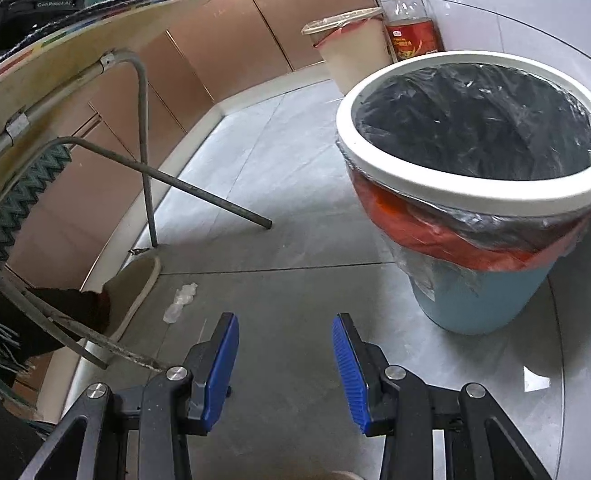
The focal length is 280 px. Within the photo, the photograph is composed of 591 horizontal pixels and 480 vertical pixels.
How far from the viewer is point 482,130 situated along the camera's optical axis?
0.266 metres

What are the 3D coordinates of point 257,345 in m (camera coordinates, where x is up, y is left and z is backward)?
(-0.170, 0.060, -0.426)

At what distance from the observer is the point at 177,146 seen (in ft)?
3.390

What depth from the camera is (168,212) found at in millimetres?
865

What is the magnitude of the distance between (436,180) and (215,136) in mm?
1173

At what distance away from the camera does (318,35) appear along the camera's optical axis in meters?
0.685

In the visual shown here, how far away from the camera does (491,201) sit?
11.5 centimetres

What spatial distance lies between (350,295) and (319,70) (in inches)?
40.64

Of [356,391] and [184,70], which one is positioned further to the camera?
[184,70]

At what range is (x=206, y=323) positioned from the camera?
50.5 centimetres

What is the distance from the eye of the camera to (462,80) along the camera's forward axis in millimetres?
240

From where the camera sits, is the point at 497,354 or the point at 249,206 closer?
the point at 497,354

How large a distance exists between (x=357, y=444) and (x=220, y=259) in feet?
1.523

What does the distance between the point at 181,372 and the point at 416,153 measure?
29.8cm

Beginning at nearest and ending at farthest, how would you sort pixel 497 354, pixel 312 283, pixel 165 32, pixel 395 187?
pixel 395 187 < pixel 497 354 < pixel 312 283 < pixel 165 32

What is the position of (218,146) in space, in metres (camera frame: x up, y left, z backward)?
(0.379, 0.307, -1.047)

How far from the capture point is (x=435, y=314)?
30.4 cm
